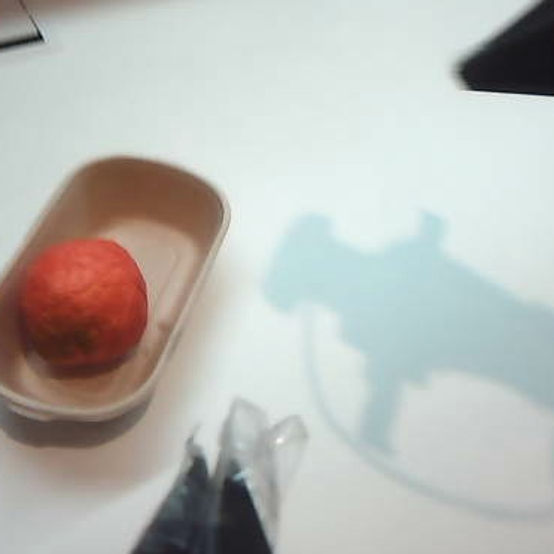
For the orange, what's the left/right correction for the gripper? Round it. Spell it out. Left: four inches
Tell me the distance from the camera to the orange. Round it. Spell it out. Fifteen inches
